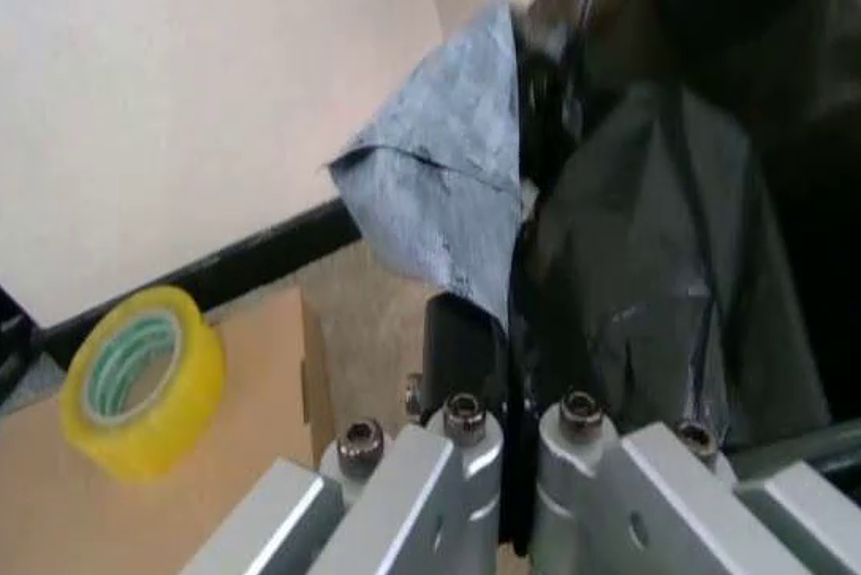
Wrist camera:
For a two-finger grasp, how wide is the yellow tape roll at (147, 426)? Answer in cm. 12.5cm
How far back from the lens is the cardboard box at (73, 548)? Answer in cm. 39.4cm
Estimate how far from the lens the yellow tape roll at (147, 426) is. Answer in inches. 15.6in
